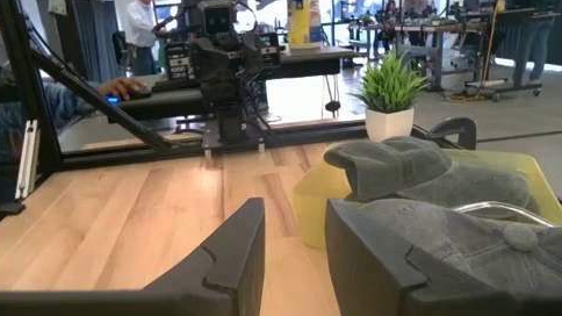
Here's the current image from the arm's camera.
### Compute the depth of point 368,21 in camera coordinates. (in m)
approx. 4.87m

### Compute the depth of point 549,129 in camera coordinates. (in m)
approx. 3.37m

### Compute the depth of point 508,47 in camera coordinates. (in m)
approx. 4.65m

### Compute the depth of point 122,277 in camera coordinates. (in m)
approx. 0.40m

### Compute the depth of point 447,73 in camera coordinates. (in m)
approx. 4.82m

